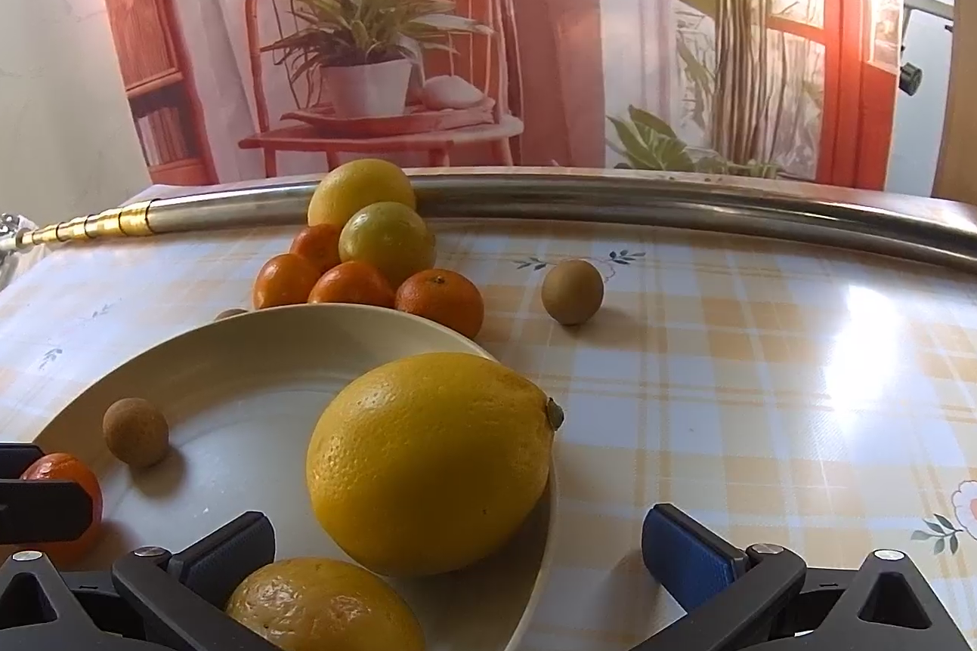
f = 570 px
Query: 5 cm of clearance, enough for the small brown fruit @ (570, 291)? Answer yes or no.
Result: Yes.
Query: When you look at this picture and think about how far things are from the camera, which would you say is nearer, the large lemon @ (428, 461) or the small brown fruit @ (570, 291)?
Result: large lemon
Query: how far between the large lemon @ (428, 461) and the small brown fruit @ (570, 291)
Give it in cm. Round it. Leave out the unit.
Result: 14
